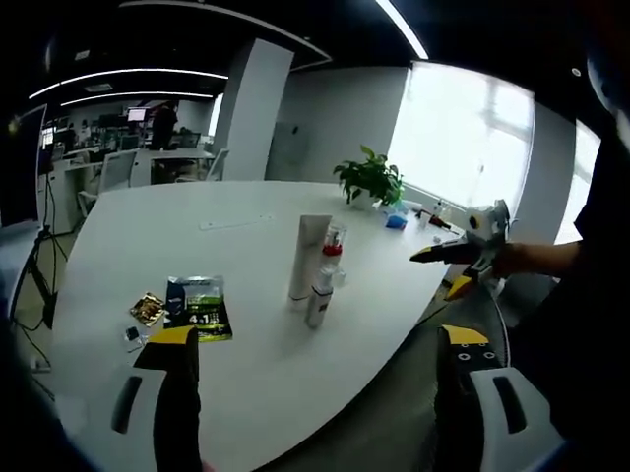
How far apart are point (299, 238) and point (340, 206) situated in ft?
2.751

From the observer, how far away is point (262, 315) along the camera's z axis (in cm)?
34.1

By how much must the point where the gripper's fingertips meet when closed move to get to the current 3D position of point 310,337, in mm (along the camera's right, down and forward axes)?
(-12, 121, 196)

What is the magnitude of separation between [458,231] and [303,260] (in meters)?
1.600

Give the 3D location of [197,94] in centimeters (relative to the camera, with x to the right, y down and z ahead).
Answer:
(-360.7, -418.1, 432.5)

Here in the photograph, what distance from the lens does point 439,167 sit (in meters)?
2.101

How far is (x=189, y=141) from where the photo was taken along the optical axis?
290.3 centimetres

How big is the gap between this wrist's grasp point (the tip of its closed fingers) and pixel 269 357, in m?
0.205

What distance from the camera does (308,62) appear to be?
297.4 centimetres

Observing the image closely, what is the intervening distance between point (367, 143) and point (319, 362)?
9.549 feet

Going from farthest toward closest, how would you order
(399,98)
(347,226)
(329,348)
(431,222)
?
1. (399,98)
2. (431,222)
3. (347,226)
4. (329,348)

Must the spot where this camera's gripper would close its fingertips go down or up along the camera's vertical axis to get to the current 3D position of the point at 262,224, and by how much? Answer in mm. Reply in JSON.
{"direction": "up", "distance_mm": 88}

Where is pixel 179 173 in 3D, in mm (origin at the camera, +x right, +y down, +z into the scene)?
(-2244, -1003, 2702)

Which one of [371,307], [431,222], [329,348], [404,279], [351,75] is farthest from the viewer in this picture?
[351,75]

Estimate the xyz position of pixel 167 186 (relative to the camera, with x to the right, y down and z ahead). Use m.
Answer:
(-0.766, -0.251, 0.831)

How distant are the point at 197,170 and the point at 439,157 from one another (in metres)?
3.507

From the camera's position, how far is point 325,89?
2.984 metres

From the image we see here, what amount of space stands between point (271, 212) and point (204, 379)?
0.669m

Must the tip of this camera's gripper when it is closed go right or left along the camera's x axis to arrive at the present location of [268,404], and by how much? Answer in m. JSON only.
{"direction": "left", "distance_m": 0.062}

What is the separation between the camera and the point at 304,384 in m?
0.236

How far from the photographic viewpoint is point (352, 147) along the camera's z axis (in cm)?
284.6

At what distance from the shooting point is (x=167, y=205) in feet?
2.116

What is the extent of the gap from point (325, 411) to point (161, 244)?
0.518 meters

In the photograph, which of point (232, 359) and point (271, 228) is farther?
point (271, 228)

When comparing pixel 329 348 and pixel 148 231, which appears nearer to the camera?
pixel 329 348

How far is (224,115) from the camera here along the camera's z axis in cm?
252.9

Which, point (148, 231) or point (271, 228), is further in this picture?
point (271, 228)
